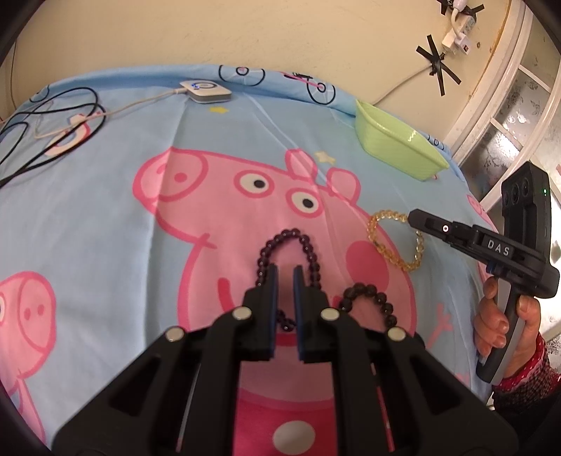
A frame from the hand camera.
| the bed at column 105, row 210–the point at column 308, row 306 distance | 14.7 cm |
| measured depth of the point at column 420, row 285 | 16.2 cm |
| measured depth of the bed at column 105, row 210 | 11.6 cm |
